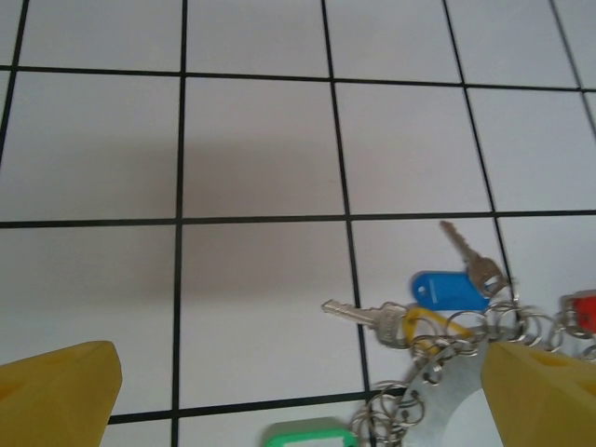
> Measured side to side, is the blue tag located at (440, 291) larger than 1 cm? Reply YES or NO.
YES
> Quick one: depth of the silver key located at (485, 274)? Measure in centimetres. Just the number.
22.6
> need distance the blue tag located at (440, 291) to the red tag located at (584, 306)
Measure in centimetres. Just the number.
9.4
